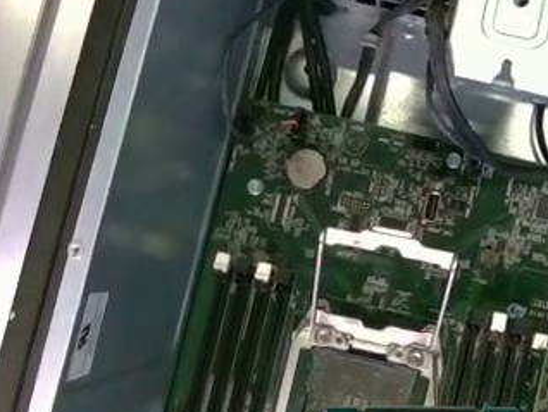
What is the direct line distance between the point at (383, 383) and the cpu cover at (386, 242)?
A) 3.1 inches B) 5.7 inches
A

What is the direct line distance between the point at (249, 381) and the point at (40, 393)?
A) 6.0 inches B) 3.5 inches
A

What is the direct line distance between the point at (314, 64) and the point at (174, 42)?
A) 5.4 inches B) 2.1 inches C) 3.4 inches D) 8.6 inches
A

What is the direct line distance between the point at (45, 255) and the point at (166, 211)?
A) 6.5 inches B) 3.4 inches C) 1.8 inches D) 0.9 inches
B

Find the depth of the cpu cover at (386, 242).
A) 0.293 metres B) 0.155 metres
A

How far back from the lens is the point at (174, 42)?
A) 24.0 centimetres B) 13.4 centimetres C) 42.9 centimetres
A

